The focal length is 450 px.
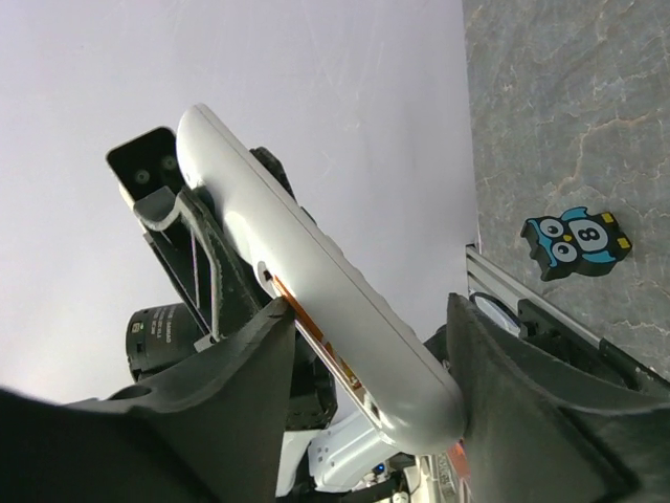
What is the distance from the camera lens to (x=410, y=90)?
2.123 feet

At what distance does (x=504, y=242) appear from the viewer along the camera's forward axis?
560 millimetres

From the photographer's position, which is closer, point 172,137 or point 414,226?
point 172,137

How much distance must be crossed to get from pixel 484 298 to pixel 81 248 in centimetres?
59.9

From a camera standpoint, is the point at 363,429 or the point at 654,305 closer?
the point at 654,305

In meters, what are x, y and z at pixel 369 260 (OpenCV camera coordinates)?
(0.056, 0.014, 0.718)

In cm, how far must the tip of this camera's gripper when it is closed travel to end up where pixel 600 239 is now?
25.3

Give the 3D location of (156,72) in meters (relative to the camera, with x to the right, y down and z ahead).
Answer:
(-0.240, -0.243, 0.637)

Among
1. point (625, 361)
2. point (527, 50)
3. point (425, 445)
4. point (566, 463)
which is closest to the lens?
point (566, 463)

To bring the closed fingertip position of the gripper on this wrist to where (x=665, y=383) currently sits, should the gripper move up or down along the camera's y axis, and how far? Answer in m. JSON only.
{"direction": "down", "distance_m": 0.077}

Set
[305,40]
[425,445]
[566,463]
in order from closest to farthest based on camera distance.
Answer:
[566,463], [425,445], [305,40]

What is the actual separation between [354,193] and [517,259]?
266mm

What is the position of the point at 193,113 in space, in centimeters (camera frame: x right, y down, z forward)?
(-5.0, -4.9, 16.7)

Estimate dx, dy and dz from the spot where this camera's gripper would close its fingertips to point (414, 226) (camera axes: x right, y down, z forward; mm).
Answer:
(113, -56, 554)

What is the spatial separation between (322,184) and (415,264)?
0.635 ft

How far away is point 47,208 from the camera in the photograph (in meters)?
0.681

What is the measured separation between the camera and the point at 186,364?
0.305 ft

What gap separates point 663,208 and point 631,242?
0.142ft

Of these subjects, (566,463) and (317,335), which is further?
(317,335)

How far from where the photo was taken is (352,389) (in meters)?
0.127

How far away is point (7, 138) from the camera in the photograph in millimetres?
653

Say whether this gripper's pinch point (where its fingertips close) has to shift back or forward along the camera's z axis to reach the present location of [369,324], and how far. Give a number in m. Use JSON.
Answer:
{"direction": "back", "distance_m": 0.033}

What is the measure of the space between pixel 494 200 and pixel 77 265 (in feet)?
1.994

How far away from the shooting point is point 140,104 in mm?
647

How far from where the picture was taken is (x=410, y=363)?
0.360 feet

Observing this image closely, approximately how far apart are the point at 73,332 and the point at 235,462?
2.475ft

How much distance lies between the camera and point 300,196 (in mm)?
688
